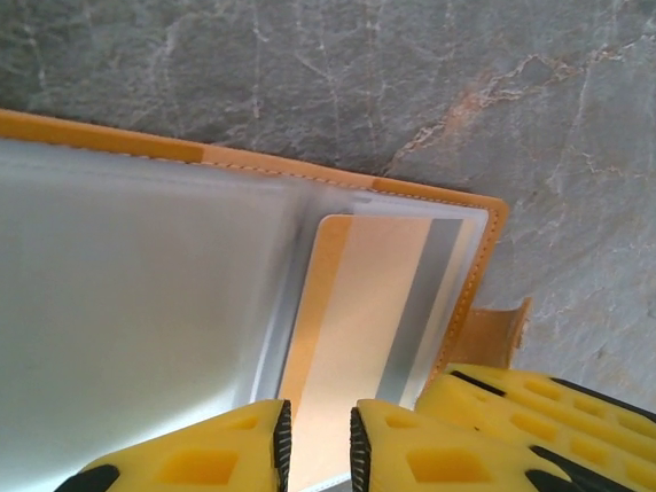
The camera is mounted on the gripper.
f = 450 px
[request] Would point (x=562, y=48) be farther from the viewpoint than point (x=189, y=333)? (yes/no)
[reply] Yes
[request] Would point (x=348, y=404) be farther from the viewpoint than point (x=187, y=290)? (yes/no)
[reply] Yes
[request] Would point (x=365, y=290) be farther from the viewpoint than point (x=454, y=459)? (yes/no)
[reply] Yes
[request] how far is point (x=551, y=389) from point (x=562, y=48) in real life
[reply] 0.104 m
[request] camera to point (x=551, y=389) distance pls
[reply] 0.136 m
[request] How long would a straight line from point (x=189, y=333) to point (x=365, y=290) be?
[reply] 0.044 m
